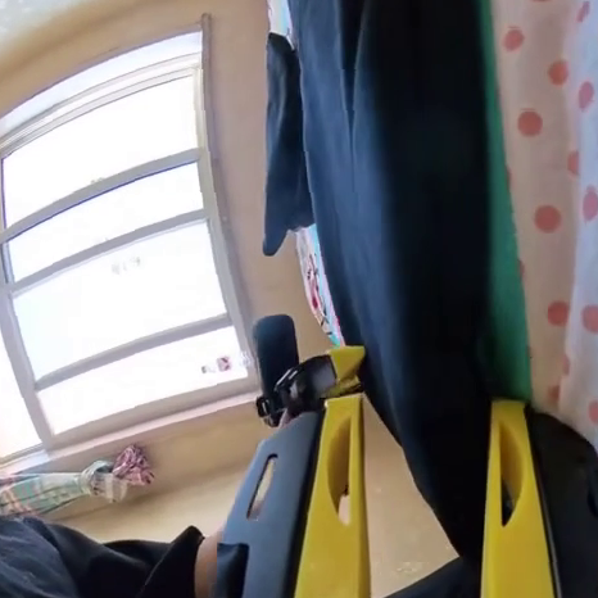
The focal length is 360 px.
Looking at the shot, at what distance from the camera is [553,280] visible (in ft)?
0.27

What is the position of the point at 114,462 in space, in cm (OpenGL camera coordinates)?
(-94.3, -69.0, -156.8)

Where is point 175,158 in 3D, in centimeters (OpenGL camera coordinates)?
(-60.5, 67.2, -170.1)

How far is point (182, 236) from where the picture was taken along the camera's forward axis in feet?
5.78

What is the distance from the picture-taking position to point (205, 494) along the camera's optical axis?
4.904 feet

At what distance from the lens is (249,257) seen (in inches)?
61.86

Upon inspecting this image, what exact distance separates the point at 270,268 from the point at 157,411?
922mm

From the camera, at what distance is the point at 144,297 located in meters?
1.78

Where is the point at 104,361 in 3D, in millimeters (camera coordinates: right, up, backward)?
(-1021, -247, -1791)

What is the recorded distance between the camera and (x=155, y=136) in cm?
171.4

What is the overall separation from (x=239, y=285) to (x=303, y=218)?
992 millimetres

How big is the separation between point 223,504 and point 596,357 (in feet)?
5.32

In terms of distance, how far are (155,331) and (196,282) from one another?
313 millimetres

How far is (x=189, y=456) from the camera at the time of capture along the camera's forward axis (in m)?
1.64

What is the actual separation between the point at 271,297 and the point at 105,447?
1.08m

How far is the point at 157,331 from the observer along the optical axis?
1797 mm

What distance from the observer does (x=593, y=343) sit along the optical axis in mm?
67
